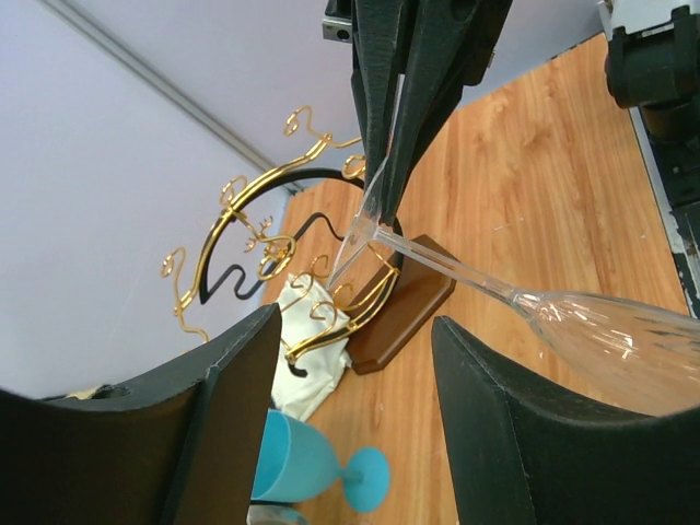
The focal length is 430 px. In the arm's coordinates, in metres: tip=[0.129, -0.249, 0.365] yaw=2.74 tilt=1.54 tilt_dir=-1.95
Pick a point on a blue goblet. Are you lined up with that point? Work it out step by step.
Blue goblet: pixel (298, 459)
Where the gripper would land, going straight down: (636, 486)
Error right in the picture ≈ -0.249 m
Error up in the picture ≈ 0.027 m
Picture right, in the arm's axes = (cos(yaw), sin(yaw)) = (cos(2.74), sin(2.74)) = (-0.920, 0.391)
Picture up, in the arm's axes = (-sin(yaw), cos(yaw)) = (-0.391, -0.920)
Move = error right * picture right + error up * picture up = -0.249 * (-0.920, 0.391) + 0.027 * (-0.391, -0.920) = (0.219, -0.122) m
Goal = tip + move = (0.129, -0.249) + (0.219, -0.122) = (0.348, -0.371) m
Distance to move = sqrt(0.219^2 + (-0.122)^2) = 0.251 m
Lined up (within 0.02 m)? 0.251 >= 0.02, so no
